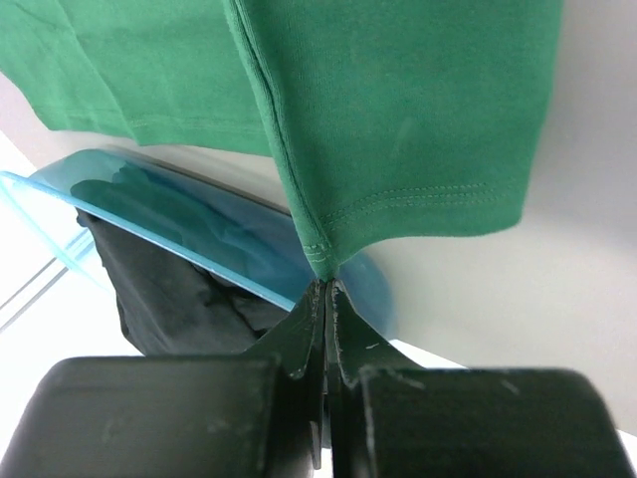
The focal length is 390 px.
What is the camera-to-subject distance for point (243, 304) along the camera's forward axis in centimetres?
25.6

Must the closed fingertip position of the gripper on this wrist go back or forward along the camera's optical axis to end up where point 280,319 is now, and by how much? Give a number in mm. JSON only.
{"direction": "forward", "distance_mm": 98}

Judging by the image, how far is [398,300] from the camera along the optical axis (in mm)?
290

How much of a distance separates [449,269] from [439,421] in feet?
0.70

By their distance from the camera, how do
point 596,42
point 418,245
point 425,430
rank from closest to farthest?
1. point 425,430
2. point 596,42
3. point 418,245

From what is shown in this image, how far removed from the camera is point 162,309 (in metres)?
0.26

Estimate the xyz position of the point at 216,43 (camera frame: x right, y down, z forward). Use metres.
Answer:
(-0.052, -0.095, 0.187)

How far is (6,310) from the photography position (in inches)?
19.32

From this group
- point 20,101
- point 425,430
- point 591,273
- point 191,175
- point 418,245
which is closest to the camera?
point 425,430

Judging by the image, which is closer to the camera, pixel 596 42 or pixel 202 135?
pixel 596 42

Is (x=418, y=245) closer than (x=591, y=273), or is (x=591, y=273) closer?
(x=591, y=273)

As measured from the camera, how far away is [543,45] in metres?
0.12

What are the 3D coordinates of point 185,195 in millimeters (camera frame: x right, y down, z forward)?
(-98, -31, 275)

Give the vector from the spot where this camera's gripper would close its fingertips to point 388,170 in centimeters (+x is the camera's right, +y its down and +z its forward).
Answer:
(2.6, -4.8, 1.2)

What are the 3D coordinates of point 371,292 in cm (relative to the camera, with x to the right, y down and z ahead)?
(3.4, 3.7, 27.4)

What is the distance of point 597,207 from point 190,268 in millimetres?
227

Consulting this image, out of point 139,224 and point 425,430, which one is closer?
point 425,430

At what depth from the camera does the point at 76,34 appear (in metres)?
0.23

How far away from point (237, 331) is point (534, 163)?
194 millimetres

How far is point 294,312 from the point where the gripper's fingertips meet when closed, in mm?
42

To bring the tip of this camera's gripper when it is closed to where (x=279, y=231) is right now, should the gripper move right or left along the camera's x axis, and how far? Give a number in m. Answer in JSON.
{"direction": "left", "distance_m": 0.031}

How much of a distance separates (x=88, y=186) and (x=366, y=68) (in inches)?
8.90

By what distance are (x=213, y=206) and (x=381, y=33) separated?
0.17m

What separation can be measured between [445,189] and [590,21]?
0.07 meters

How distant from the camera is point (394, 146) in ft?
0.51

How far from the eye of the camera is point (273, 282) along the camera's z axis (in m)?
0.25

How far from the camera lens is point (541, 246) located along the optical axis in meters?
0.19
